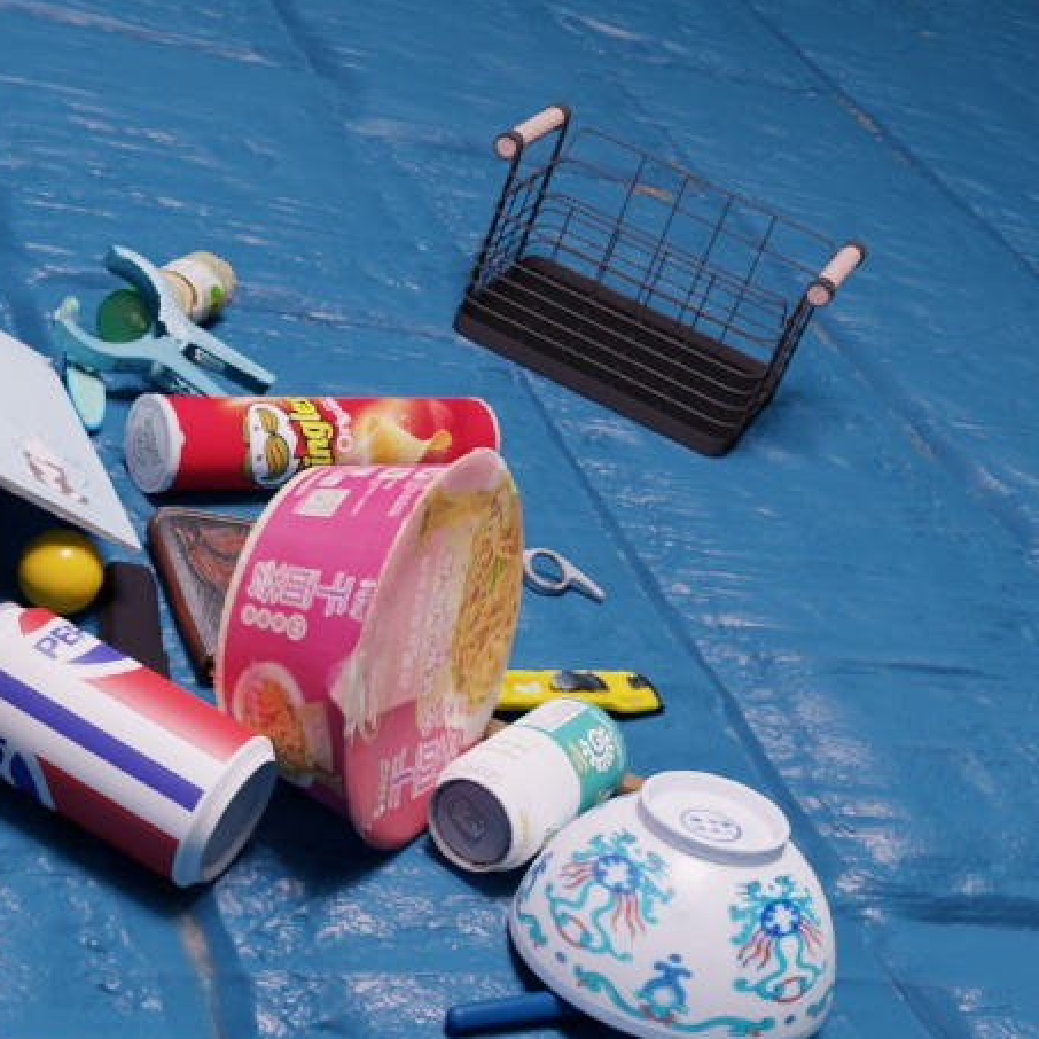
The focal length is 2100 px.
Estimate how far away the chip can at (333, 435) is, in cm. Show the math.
Opposite edges: (123, 444), (499, 444)
Actual size across the view ≈ 20.8 cm
Size in pixels = 499 − 123 = 376 px
Depth = focal length × actual size / size in pixels = 2100 × 20.8 / 376 = 116.2 cm
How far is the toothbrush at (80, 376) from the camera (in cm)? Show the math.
Opposite edges: (64, 297), (97, 430)
Actual size across the view ≈ 7.7 cm
Size in pixels = √((97 − 64)² + (430 − 297)²) = 137 px
Depth = focal length × actual size / size in pixels = 2100 × 7.7 / 137 = 118.0 cm
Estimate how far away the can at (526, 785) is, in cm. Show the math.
Opposite edges: (438, 852), (610, 716)
Actual size across the view ≈ 10.0 cm
Size in pixels = √((610 − 438)² + (852 − 716)²) = 219 px
Depth = focal length × actual size / size in pixels = 2100 × 10.0 / 219 = 95.9 cm
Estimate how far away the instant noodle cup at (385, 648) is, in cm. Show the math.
Opposite edges: (375, 466), (375, 848)
Actual size across the view ≈ 16.9 cm
Size in pixels = 848 − 466 = 382 px
Depth = focal length × actual size / size in pixels = 2100 × 16.9 / 382 = 92.9 cm
